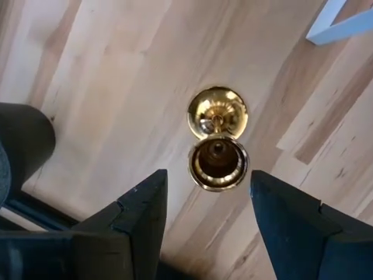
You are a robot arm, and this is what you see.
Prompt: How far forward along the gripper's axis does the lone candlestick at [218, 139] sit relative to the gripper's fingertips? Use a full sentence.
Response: The approach-axis offset between the TCP and the lone candlestick at [218, 139] is 1.2 inches.

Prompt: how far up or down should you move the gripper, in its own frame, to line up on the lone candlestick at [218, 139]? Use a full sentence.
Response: On the wrist cam picture, the lone candlestick at [218, 139] is away from where the fingers aim, vertically, by 0.4 inches up.

